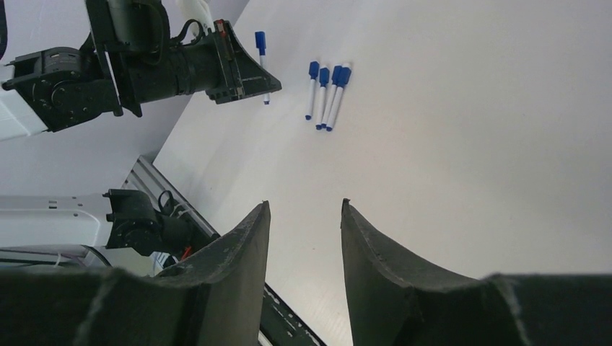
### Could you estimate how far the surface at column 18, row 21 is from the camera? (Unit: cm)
53.0 centimetres

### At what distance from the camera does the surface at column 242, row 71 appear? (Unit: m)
0.419 metres

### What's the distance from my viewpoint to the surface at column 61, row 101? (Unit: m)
0.304 metres

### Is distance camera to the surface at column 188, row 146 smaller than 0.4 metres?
no

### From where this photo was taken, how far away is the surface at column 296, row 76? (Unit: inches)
21.6 inches

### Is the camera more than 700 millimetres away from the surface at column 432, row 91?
no

